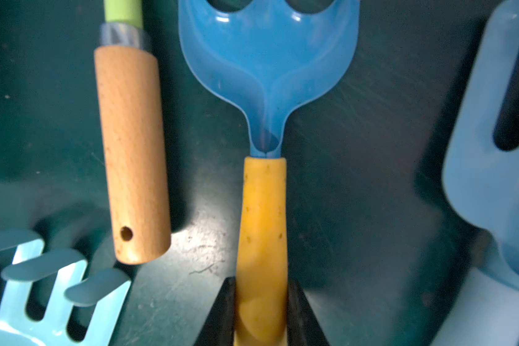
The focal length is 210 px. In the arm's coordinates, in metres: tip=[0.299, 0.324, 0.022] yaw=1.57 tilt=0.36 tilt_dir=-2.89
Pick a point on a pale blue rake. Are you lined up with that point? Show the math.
Pale blue rake: pixel (495, 192)
Where the gripper would land: (251, 297)
Error right in the picture ≈ 0.102 m
Error up in the picture ≈ 0.047 m
Picture right, in the arm's axes = (cos(yaw), sin(yaw)) = (cos(1.57), sin(1.57)) = (0.001, 1.000)
Picture up, in the arm's axes = (-sin(yaw), cos(yaw)) = (-1.000, 0.001)
Move = error right × picture right + error up × picture up = 0.102 × (0.001, 1.000) + 0.047 × (-1.000, 0.001) = (-0.047, 0.102) m
Goal = tip + move = (0.299, 0.324) + (-0.047, 0.102) = (0.252, 0.426) m
Distance to move = √((-0.047)² + 0.102²) = 0.112 m
Lined up (within 0.02 m)? 0.112 ≥ 0.02, so no
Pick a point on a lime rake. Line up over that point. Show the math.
Lime rake: pixel (132, 144)
Where the gripper would land: (251, 297)
Error right in the picture ≈ -0.049 m
Error up in the picture ≈ 0.064 m
Picture right, in the arm's axes = (cos(yaw), sin(yaw)) = (cos(1.57), sin(1.57)) = (0.001, 1.000)
Picture up, in the arm's axes = (-sin(yaw), cos(yaw)) = (-1.000, 0.001)
Move = error right × picture right + error up × picture up = -0.049 × (0.001, 1.000) + 0.064 × (-1.000, 0.001) = (-0.064, -0.049) m
Goal = tip + move = (0.299, 0.324) + (-0.064, -0.049) = (0.235, 0.275) m
Distance to move = √((-0.064)² + (-0.049)²) = 0.081 m
Lined up to begin with (within 0.02 m)? 0.081 ≥ 0.02, so no
